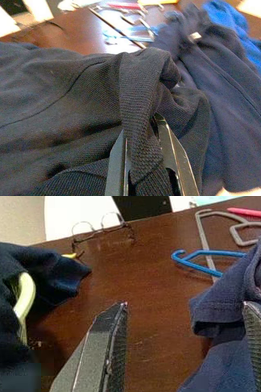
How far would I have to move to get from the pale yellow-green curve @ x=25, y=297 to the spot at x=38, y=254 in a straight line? 5.5 inches
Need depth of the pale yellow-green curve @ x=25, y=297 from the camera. 15.3 inches
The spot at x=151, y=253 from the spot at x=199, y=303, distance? 11.7 inches
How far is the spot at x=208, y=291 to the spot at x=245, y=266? 1.6 inches
